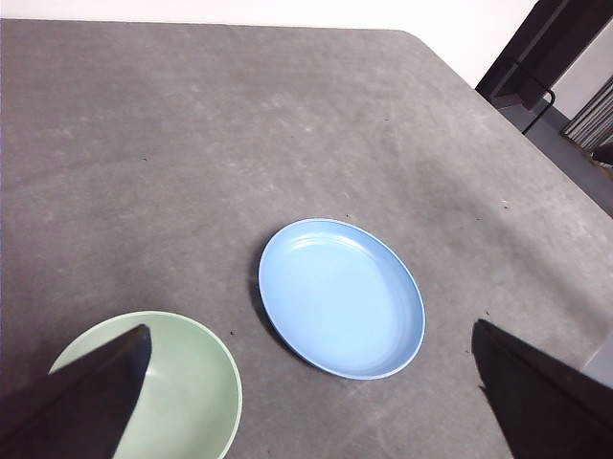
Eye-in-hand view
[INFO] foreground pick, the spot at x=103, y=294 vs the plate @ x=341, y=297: the spot at x=103, y=294
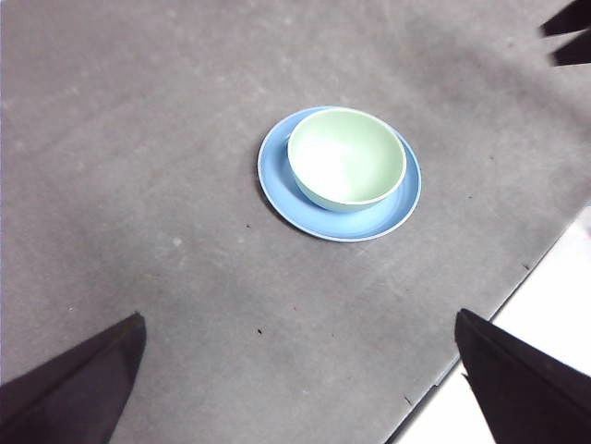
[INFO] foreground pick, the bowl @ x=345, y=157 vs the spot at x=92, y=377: the spot at x=92, y=377
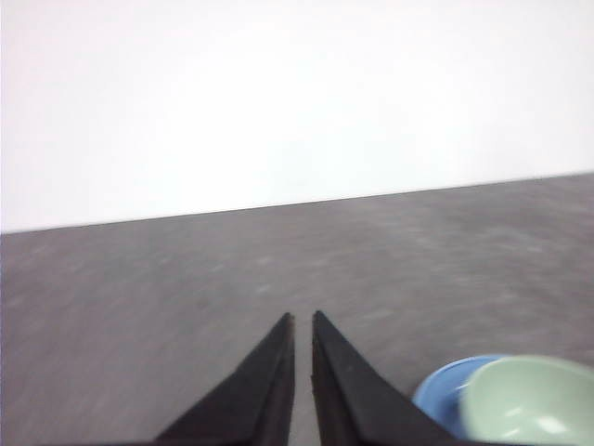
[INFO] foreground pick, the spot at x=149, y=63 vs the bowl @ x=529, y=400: the bowl @ x=529, y=400
